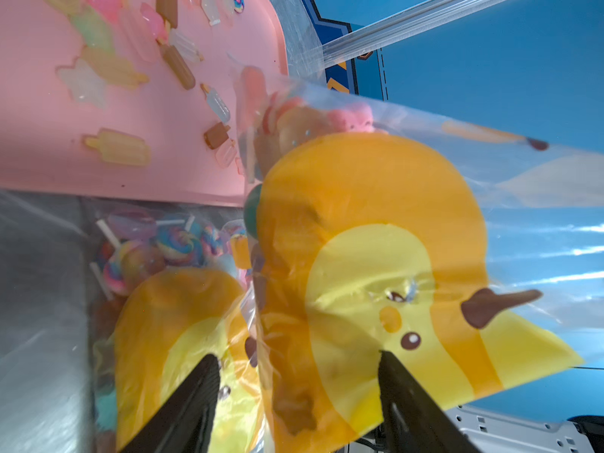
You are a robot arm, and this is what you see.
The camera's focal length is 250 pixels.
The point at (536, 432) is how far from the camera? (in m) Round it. 0.36 m
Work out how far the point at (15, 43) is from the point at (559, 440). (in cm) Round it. 64 cm
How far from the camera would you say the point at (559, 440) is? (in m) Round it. 0.35 m
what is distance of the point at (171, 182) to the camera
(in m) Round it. 0.18 m
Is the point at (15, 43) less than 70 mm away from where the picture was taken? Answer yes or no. no
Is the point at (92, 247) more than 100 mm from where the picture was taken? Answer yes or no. yes
